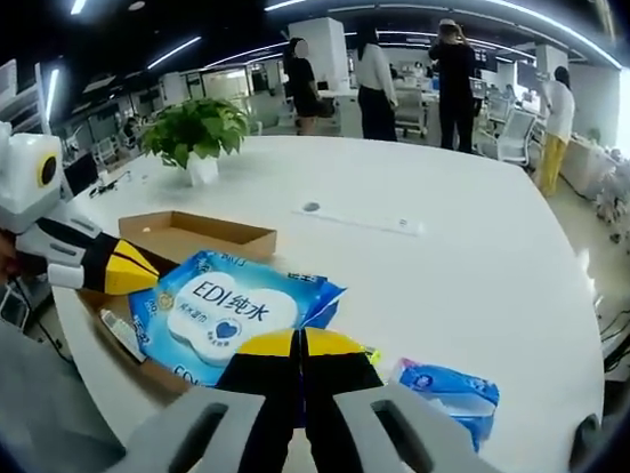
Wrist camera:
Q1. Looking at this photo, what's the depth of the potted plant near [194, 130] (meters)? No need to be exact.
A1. 0.61 meters

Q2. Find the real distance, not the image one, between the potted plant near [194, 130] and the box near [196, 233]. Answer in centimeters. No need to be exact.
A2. 35 centimeters

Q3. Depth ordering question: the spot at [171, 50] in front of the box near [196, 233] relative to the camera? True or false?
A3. false

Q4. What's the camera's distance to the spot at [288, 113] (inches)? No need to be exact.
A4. 130 inches

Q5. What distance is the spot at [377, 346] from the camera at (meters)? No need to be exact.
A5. 0.28 meters

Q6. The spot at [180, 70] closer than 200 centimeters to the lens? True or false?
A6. false

